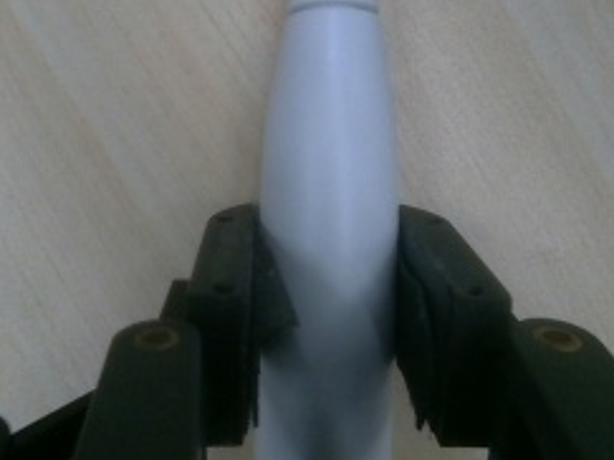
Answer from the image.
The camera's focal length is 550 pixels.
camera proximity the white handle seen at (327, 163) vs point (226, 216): the white handle seen at (327, 163)
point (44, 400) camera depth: 0.115 m
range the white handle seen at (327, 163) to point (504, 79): 0.050 m
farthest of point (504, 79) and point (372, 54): point (504, 79)
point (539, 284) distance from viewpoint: 0.119 m
